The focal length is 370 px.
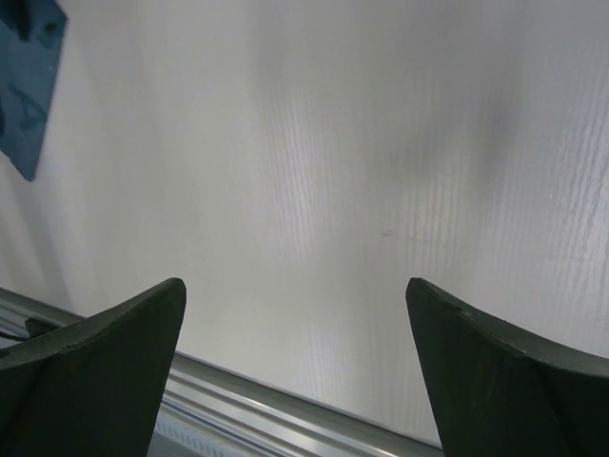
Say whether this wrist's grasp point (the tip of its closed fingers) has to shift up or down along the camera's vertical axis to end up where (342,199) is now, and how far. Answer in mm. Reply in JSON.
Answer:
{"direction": "up", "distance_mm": 42}

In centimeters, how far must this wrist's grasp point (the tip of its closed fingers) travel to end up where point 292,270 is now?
15.0

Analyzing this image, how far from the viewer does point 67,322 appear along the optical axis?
0.53 meters

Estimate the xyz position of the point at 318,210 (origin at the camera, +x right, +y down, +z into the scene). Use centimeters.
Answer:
(1.0, -1.5, 26.8)

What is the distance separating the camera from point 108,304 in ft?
1.50

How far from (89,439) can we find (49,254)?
500 mm

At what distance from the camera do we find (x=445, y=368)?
0.361 feet

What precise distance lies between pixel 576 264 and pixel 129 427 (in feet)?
0.74

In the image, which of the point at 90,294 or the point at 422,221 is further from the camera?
the point at 90,294

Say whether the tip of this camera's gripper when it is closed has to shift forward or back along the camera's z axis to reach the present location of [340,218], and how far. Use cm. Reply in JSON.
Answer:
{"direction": "forward", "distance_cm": 11.2}

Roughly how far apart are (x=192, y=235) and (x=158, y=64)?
0.14 m

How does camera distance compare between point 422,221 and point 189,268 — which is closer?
point 422,221

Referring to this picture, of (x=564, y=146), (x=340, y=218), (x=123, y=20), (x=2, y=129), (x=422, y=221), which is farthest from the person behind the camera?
(x=2, y=129)

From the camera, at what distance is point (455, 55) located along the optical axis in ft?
0.64

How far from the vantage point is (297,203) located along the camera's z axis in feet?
0.90

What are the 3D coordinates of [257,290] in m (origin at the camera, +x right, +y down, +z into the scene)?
(-0.041, 0.051, 0.325)

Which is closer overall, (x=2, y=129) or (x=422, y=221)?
(x=422, y=221)

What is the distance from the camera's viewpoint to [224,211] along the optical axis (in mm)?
311

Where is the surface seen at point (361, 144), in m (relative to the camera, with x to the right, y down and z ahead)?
(0.036, -0.055, 0.236)

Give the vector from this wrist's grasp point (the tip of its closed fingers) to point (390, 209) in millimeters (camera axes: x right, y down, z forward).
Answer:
(59, -34, 92)

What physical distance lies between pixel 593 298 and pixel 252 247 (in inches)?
9.06

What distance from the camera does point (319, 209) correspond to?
26.7 centimetres

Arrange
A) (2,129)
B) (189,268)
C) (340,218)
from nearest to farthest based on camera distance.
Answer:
(340,218) < (189,268) < (2,129)

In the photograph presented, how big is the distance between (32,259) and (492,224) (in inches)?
22.71

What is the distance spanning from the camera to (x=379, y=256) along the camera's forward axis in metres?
0.26

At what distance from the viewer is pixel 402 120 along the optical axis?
8.62 inches

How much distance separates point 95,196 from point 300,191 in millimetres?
250
